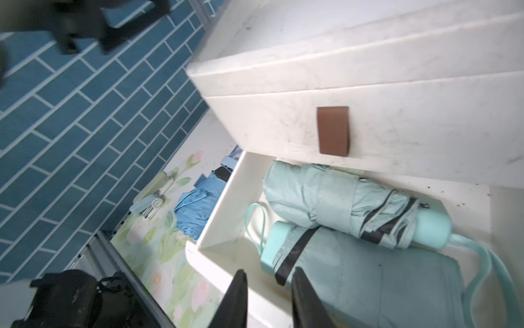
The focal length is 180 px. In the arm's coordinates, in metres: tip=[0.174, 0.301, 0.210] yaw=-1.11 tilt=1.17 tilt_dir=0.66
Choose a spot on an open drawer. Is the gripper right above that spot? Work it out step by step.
Open drawer: at (226, 204)
Where the gripper would land: (307, 296)
Error right in the picture ≈ -0.077 m
Error up in the picture ≈ 0.084 m
Picture right, in the arm's axes = (cos(yaw), sin(yaw)) = (cos(-1.11), sin(-1.11)) = (0.445, -0.896)
Picture up, in the arm's axes = (-sin(yaw), cos(yaw)) = (0.896, 0.445)
Move = error right · picture right + error up · picture up = -0.077 · (0.445, -0.896) + 0.084 · (0.896, 0.445) = (0.041, 0.106) m
Goal = tip + move = (0.174, 0.301) + (0.041, 0.106) = (0.215, 0.407) m
Distance to move = √(0.041² + 0.106²) = 0.114 m
Lined up (within 0.02 m)? 0.114 ≥ 0.02, so no
